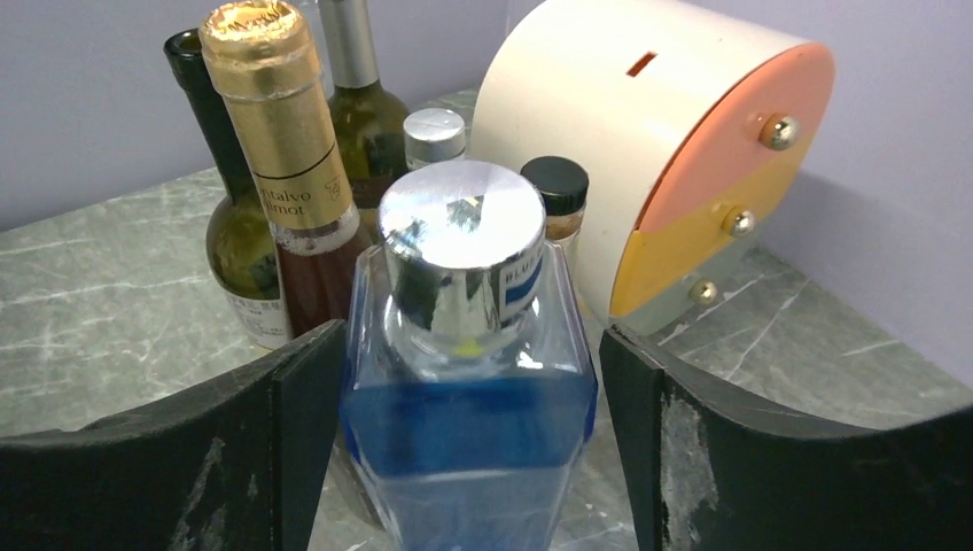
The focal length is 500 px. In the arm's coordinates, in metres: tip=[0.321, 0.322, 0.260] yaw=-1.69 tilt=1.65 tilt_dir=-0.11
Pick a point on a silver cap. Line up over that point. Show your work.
Silver cap: at (460, 209)
Spot straight below the gripper: (476, 335)
Offset right in the picture ≈ -0.004 m
Offset up in the picture ≈ -0.012 m, after correcting for the viewing angle (in raw pixels, the point is above the landing spot)
Picture right, in the arm's axes = (cos(yaw), sin(yaw)) = (cos(-1.69), sin(-1.69)) = (-0.119, -0.993)
Picture up, in the arm's axes = (-sin(yaw), cos(yaw)) = (0.993, -0.119)
Move = offset right × picture right + offset up × picture up = -0.004 × (-0.119, -0.993) + (-0.012) × (0.993, -0.119) = (-0.011, 0.005) m
New position = tip + move = (0.321, 0.322) + (-0.011, 0.005) = (0.310, 0.327) m
Distance to move = √((-0.011)² + 0.005²) = 0.012 m
Lined up to begin with (within 0.02 m)? 0.012 < 0.02, so yes
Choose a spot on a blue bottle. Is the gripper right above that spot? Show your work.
Blue bottle: at (471, 389)
Spot straight below the gripper: (476, 335)
Offset right in the picture ≈ 0.000 m
Offset up in the picture ≈ -0.031 m
Picture right, in the arm's axes = (cos(yaw), sin(yaw)) = (cos(-1.69), sin(-1.69)) = (-0.119, -0.993)
Picture up, in the arm's axes = (-sin(yaw), cos(yaw)) = (0.993, -0.119)
Move = offset right × picture right + offset up × picture up = 0.000 × (-0.119, -0.993) + (-0.031) × (0.993, -0.119) = (-0.031, 0.004) m
New position = tip + move = (0.321, 0.322) + (-0.031, 0.004) = (0.290, 0.326) m
Distance to move = √((-0.031)² + 0.004²) = 0.031 m
Lined up (within 0.02 m)? 0.031 ≥ 0.02, so no
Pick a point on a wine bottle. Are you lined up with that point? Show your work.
Wine bottle: at (238, 232)
Spot straight below the gripper: (476, 335)
Offset right in the picture ≈ -0.122 m
Offset up in the picture ≈ 0.097 m
Picture right, in the arm's axes = (cos(yaw), sin(yaw)) = (cos(-1.69), sin(-1.69)) = (-0.119, -0.993)
Picture up, in the arm's axes = (-sin(yaw), cos(yaw)) = (0.993, -0.119)
Move = offset right × picture right + offset up × picture up = -0.122 × (-0.119, -0.993) + 0.097 × (0.993, -0.119) = (0.111, 0.110) m
New position = tip + move = (0.321, 0.322) + (0.111, 0.110) = (0.432, 0.432) m
Distance to move = √(0.111² + 0.110²) = 0.156 m
Lined up (within 0.02 m)? 0.156 ≥ 0.02, so no
